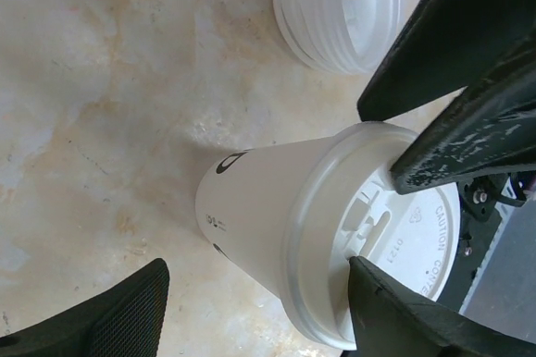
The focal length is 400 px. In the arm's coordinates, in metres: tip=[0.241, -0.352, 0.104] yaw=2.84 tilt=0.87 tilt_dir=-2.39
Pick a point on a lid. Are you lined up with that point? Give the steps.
Lid: pixel (386, 244)
Where the gripper would land if lowered straight down: (256, 267)
Gap right in the picture ≈ 0.041 m
Gap up in the picture ≈ 0.009 m
Picture right, in the arm's axes = (cos(yaw), sin(yaw)) = (cos(2.84), sin(2.84)) = (-0.955, 0.297)
Picture up, in the arm's axes = (-sin(yaw), cos(yaw)) = (-0.297, -0.955)
Move = gap right × picture right + gap up × picture up = 0.041 × (-0.955, 0.297) + 0.009 × (-0.297, -0.955) = (-0.042, 0.004) m
Goal = tip + move = (0.241, -0.352) + (-0.042, 0.004) = (0.199, -0.348) m
Distance to move = √((-0.042)² + 0.004²) = 0.042 m
Lined up (within 0.02 m)? 0.042 ≥ 0.02, so no
